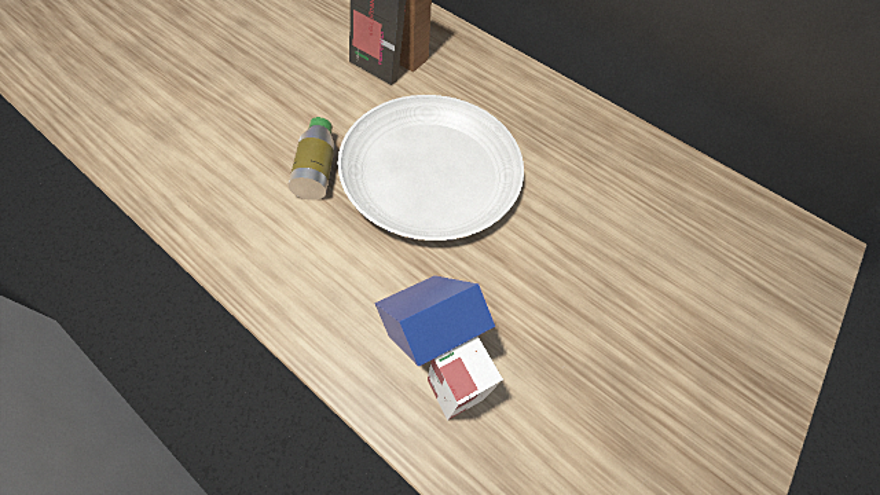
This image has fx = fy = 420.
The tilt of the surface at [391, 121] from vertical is 58 degrees.
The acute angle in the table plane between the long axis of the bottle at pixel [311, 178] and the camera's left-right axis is 89 degrees.
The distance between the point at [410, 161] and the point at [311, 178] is 14 centimetres.
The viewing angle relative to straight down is 29 degrees.
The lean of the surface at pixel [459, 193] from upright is 90 degrees.
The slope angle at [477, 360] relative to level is 0 degrees.
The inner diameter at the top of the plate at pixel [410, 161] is 23 centimetres.
